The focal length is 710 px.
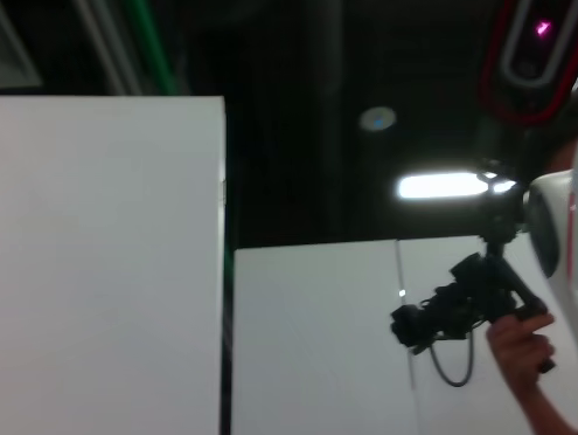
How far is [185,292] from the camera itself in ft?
3.114

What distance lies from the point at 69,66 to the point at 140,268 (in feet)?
7.483

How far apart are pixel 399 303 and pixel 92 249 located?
0.766 metres

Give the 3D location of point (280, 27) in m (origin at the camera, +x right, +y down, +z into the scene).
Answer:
(-0.037, -0.845, 3.168)

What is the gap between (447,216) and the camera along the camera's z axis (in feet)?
12.599

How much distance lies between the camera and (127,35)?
108.53 inches

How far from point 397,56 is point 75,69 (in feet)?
4.587

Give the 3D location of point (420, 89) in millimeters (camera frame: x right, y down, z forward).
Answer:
(607, -590, 3299)

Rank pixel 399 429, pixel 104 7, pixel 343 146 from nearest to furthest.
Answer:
pixel 399 429 → pixel 104 7 → pixel 343 146

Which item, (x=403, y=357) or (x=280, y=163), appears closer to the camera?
(x=403, y=357)

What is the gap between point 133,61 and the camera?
2.842 meters

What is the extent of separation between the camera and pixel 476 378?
1464mm

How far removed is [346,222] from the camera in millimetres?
4116

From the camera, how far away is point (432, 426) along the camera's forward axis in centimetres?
141.4

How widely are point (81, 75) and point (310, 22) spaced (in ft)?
3.292

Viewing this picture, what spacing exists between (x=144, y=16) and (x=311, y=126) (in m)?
1.119

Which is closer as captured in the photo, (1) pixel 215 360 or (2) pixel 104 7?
(1) pixel 215 360

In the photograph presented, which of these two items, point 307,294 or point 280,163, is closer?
point 307,294

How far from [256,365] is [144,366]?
63.1cm

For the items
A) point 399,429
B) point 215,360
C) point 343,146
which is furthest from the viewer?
point 343,146

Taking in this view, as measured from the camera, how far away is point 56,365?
889mm

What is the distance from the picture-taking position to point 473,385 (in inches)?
57.36

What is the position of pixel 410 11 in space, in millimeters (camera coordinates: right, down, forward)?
(504, -858, 2986)
